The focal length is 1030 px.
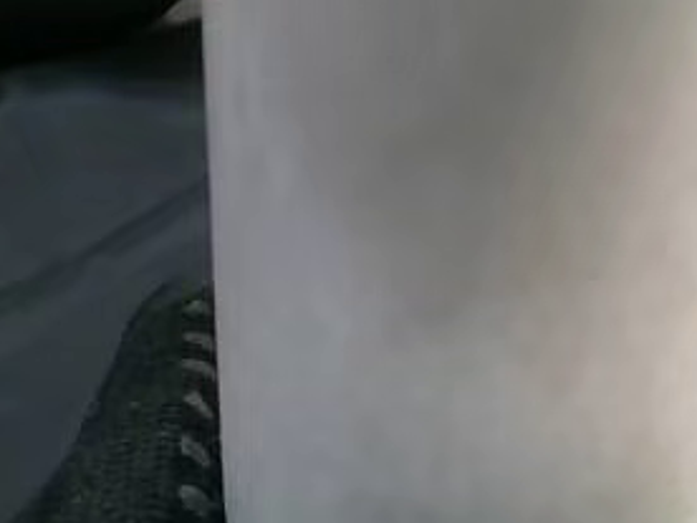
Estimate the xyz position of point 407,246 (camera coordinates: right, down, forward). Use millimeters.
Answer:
(3, -1, 52)

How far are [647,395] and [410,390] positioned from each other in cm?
1.2

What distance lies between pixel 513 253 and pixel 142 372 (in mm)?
31

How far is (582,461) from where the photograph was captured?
52 millimetres

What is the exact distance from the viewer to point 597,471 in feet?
0.170

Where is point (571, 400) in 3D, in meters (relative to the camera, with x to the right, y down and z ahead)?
(0.011, 0.007, 0.051)

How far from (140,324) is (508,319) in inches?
1.40

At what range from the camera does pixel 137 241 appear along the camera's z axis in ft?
1.380

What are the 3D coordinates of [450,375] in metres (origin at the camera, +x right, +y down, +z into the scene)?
(0.005, 0.006, 0.051)

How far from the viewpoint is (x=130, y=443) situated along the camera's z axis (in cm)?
6.6

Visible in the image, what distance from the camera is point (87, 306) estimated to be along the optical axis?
377 millimetres

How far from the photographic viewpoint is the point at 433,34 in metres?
0.051

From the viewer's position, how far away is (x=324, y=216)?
54 millimetres

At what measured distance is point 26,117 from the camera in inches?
19.78

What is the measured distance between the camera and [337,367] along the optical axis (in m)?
0.053
